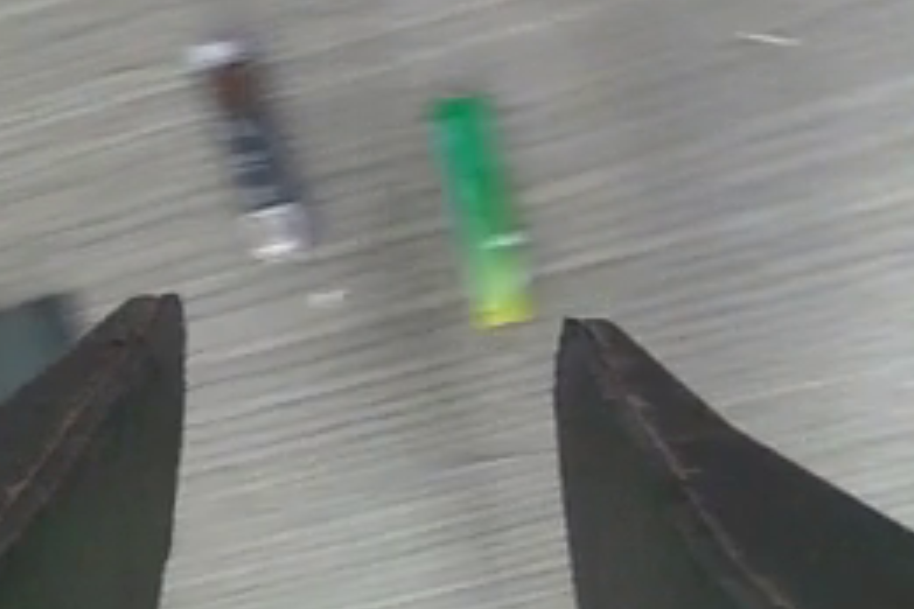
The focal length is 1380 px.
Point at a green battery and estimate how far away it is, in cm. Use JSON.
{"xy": [492, 236], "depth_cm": 25.1}
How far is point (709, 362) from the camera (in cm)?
25.2
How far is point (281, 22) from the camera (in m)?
0.26
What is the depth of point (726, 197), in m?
0.25
